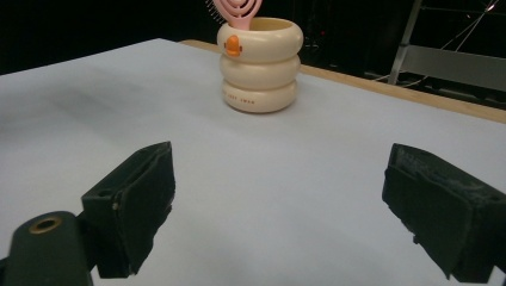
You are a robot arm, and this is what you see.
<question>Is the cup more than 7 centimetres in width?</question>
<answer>Yes</answer>
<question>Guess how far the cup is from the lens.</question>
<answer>~29.2 centimetres</answer>
